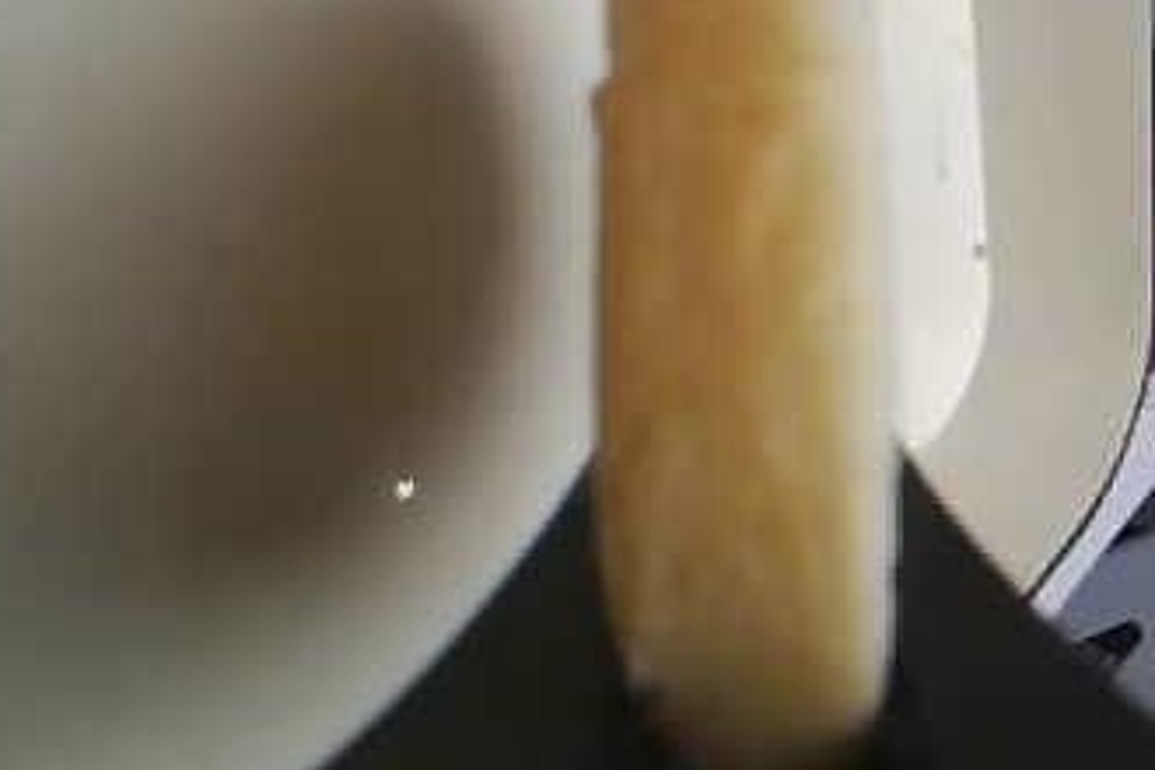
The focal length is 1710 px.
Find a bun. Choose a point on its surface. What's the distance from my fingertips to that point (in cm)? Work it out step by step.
Where the fingertips would meet: pixel (753, 532), depth ≈ 12.1 cm
Bun: pixel (747, 460), depth ≈ 7.8 cm
Forward = object depth − fingertip depth = 7.8 − 12.1 = -4.3 cm
Right of the fingertips ≈ -0.1 cm
Down from the fingertips ≈ -1.3 cm
Straight-line distance = √(forward² + right² + down²) = √((-4.3)² + (-0.1)² + (-1.3)²) = 4.5 cm
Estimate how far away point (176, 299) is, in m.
0.147
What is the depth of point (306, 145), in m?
0.154
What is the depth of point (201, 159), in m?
0.145
